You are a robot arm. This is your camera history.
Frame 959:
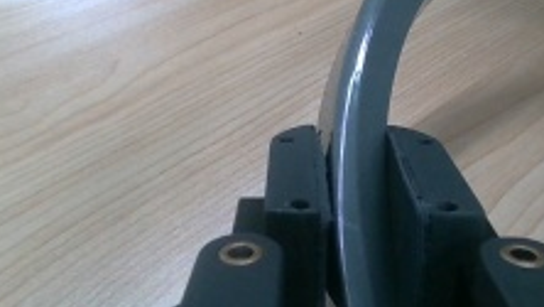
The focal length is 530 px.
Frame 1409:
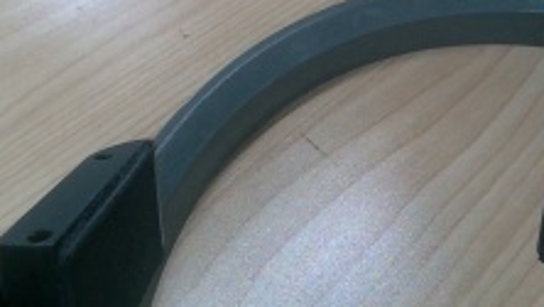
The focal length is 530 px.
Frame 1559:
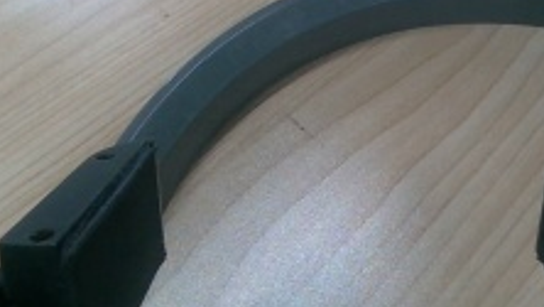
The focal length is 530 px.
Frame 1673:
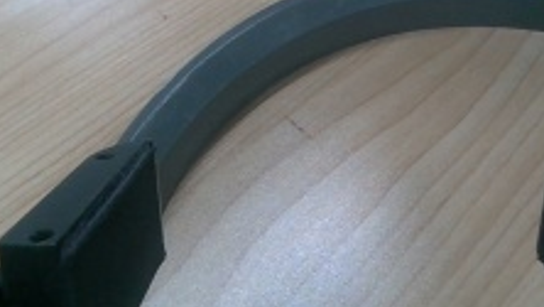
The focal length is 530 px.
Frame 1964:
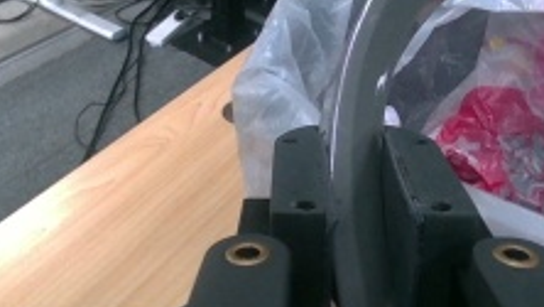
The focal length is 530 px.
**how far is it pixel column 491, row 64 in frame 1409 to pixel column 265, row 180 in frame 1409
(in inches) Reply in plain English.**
Going straight from pixel column 491, row 64 in frame 1409 to pixel column 265, row 180 in frame 1409 covers 3.7 inches.

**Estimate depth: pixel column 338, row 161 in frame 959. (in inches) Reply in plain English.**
Pixel column 338, row 161 in frame 959 appears at a camera distance of 3.7 inches.

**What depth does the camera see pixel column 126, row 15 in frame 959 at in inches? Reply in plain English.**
The z-distance from the camera to pixel column 126, row 15 in frame 959 is 9.4 inches.

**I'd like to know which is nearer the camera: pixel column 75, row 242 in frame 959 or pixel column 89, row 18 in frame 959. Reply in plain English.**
Depth-wise, of pixel column 75, row 242 in frame 959 and pixel column 89, row 18 in frame 959, the nearer is pixel column 75, row 242 in frame 959.

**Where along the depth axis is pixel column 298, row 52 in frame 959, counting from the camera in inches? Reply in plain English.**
The range from the camera to pixel column 298, row 52 in frame 959 is 9.1 inches.

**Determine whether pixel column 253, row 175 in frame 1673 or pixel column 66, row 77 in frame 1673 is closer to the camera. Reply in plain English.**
Of the two, pixel column 253, row 175 in frame 1673 and pixel column 66, row 77 in frame 1673, the one nearest the camera is pixel column 253, row 175 in frame 1673.

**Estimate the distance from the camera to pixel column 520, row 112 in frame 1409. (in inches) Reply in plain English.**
The distance between the lens and pixel column 520, row 112 in frame 1409 is 7.1 inches.

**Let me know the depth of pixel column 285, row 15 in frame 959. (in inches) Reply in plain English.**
From the lens, pixel column 285, row 15 in frame 959 is about 9.6 inches away.

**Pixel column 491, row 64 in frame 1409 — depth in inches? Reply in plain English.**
The camera is separated from pixel column 491, row 64 in frame 1409 by 7.5 inches.

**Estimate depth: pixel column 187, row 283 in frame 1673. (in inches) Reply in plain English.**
The image puts pixel column 187, row 283 in frame 1673 at a depth of 6.0 inches.

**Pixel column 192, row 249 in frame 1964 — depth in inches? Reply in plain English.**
The depth at pixel column 192, row 249 in frame 1964 is 20.4 inches.

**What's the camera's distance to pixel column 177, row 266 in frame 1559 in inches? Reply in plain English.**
The z-distance from the camera to pixel column 177, row 266 in frame 1559 is 6.1 inches.

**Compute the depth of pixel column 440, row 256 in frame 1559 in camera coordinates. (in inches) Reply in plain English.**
The estimated depth of pixel column 440, row 256 in frame 1559 from the camera is 5.9 inches.

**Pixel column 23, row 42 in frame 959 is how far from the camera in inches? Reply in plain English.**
The camera is separated from pixel column 23, row 42 in frame 959 by 8.9 inches.

